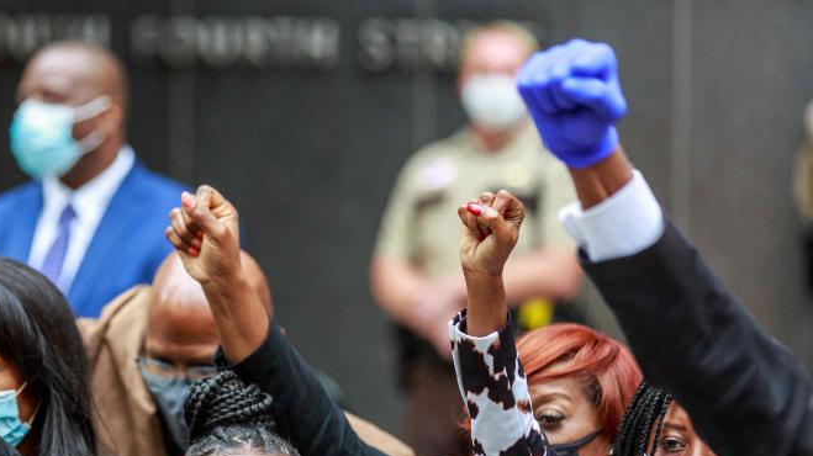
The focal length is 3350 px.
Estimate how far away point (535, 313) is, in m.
12.750
